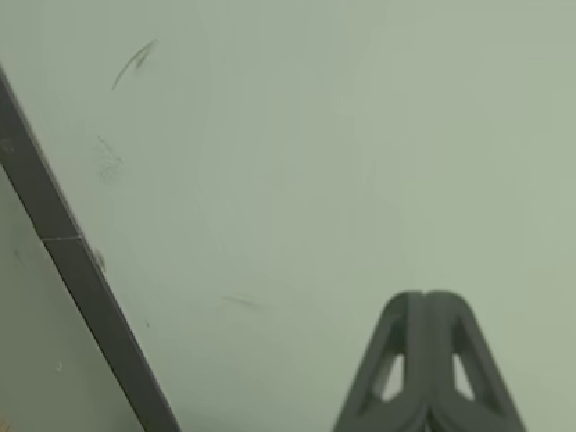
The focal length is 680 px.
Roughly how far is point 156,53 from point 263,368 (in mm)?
350

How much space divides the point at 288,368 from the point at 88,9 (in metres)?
0.40

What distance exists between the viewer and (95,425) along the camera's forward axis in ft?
2.58

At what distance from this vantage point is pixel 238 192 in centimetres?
65.3

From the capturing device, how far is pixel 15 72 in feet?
2.16

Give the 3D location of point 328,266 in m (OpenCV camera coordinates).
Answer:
(0.040, 0.049, 0.667)

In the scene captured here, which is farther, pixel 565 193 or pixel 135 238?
pixel 135 238

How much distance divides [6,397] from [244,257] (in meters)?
0.25

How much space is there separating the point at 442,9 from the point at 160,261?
0.38 meters

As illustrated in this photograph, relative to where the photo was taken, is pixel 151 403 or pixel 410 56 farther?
pixel 151 403

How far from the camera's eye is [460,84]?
53.5 centimetres

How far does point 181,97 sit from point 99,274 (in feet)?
0.77

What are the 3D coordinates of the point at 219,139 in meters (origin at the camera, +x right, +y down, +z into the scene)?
(-0.057, -0.067, 0.630)

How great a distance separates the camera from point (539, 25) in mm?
493

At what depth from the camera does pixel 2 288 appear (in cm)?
69.4

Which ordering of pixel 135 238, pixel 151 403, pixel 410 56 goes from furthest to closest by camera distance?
pixel 151 403 → pixel 135 238 → pixel 410 56

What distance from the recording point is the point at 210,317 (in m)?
0.74

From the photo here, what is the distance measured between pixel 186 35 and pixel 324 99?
12.2cm

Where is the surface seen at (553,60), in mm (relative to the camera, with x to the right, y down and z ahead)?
(203, -121, 502)

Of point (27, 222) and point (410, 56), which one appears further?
point (27, 222)

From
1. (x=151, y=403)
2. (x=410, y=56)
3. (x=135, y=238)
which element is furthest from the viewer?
(x=151, y=403)

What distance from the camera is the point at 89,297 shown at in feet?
2.53

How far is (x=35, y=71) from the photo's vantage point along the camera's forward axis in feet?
2.14
